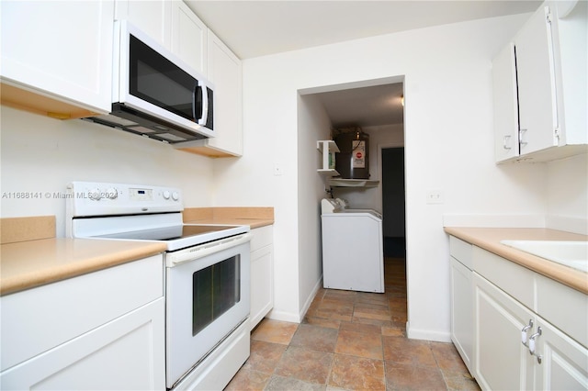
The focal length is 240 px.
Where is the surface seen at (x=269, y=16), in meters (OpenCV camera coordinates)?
(-0.17, -1.25, 1.72)

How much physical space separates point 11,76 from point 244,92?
1.63 m

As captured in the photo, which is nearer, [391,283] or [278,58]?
[278,58]

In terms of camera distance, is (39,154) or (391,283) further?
(391,283)

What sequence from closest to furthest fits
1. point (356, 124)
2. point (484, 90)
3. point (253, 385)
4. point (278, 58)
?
1. point (253, 385)
2. point (484, 90)
3. point (278, 58)
4. point (356, 124)

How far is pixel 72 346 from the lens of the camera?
0.67 metres

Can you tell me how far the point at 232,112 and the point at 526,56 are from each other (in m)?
1.93

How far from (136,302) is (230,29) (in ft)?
6.25

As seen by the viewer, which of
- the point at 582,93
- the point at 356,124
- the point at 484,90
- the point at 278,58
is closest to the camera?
the point at 582,93

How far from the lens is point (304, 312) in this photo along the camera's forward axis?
7.30 ft

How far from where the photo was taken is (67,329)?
66 centimetres

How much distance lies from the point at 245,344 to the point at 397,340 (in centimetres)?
111

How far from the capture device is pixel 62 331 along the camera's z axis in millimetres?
647

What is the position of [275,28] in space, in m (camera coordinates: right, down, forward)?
(-0.14, -1.26, 1.85)

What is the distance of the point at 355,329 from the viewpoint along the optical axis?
1972mm

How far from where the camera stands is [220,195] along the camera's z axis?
2.29 meters

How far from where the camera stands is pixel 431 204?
1.83 metres

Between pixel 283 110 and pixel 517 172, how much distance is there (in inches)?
70.5

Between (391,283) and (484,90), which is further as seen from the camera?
(391,283)

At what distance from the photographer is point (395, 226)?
6488mm

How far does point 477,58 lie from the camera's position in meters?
1.76

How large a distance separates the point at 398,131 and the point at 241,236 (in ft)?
12.8

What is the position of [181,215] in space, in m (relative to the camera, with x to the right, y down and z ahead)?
(-0.82, 0.14, 1.78)
